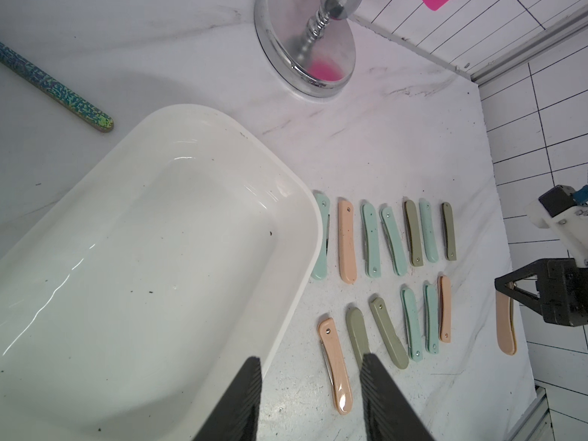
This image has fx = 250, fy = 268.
The storage box near [182, 108] from the point at [445, 350], distance? Round it.
The point at [445, 350] lies at a distance from the storage box near [182, 108] of about 49 cm.
Which one's further back, the point at [85, 75] or the point at [445, 350]?
In terms of distance to the camera, between the point at [85, 75] and the point at [445, 350] the larger belongs to the point at [445, 350].
Estimate the depth separation of the point at [280, 202] relative to the point at [90, 400]. Round it.
Relative to the point at [90, 400], the point at [280, 202] is further back by 8 cm.
Which sits in front relative to the camera, the point at [39, 305] or the point at [392, 275]?
Comparing the point at [39, 305] and the point at [392, 275], the smaller distance from the camera belongs to the point at [39, 305].
Distance from the point at [67, 231] to the point at [85, 75]? Round it.
The actual distance between the point at [85, 75] and the point at [67, 231] is close to 12 cm.
